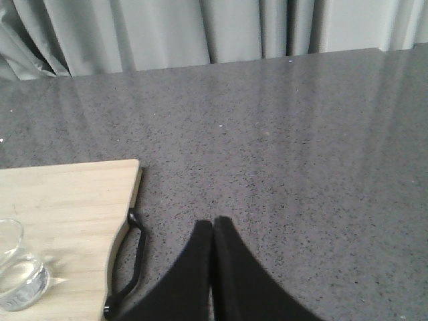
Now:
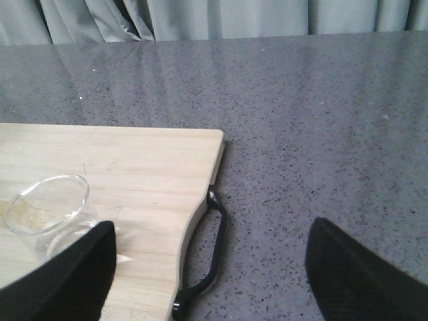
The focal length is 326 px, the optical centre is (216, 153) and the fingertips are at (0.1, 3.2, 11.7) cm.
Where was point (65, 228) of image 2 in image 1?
[5, 264]
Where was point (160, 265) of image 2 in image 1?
[90, 280]
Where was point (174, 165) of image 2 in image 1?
[98, 195]
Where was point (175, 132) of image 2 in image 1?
[96, 166]
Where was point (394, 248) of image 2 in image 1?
[269, 235]
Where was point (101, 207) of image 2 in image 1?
[35, 241]
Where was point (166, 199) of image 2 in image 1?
[93, 226]
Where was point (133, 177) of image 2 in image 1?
[61, 211]
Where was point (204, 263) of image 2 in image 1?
[128, 272]
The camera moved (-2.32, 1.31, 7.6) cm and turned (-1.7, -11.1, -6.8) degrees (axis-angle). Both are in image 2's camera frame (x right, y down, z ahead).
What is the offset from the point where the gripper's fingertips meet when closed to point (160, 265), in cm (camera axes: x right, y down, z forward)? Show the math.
In image 1: (90, 280)
Lens distortion: small
Without the rotation = (90, 280) rotated by (1.7, 11.1, 6.8) degrees = (147, 251)
Disparity in y = 251 - 265 = -14 px
Pixels from centre = 251 - 153 = 98 px
Depth = (focal length × move down - pixels from centre × move ahead) / disparity = (326 × 1.31 - 98 × 7.6) / (-14) = (427.06 - 744.8) / (-14) = -317.74 / (-14) = 22.7 cm
Right of the camera = (x - centre x) × depth / focal length = (160 - 216) × 22.7 / 326 = -3.9 cm
Down from the camera = (y - centre y) × depth / focal length = (265 - 153) × 22.7 / 326 = 7.8 cm
Offset = (right, down, depth) - fingertips = (-3.9, 7.8, 22.7) - (0.1, 3.2, 11.7) = (-4.0, 4.6, 11.0) cm
Would closing now pinch that exact spot? no
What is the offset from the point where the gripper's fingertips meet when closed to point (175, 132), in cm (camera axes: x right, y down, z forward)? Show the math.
In image 1: (96, 166)
Lens distortion: small
Without the rotation = (96, 166) rotated by (1.7, 11.1, 6.8) degrees = (164, 146)
Disparity in y = 146 - 132 = 14 px
Pixels from centre = 146 - 153 = -7 px
Depth = (focal length × move down - pixels from centre × move ahead) / disparity = (326 × 1.31 - (-7) × 7.6) / 14 = (427.06 - (-53.2)) / 14 = 480.26 / 14 = 34.3 cm
Right of the camera = (x - centre x) × depth / focal length = (175 - 216) × 34.3 / 326 = -4.3 cm
Down from the camera = (y - centre y) × depth / focal length = (132 - 153) × 34.3 / 326 = -2.2 cm
Offset = (right, down, depth) - fingertips = (-4.3, -2.2, 34.3) - (0.1, 3.2, 11.7) = (-4.4, -5.4, 22.6) cm
Would closing now pinch that exact spot? no
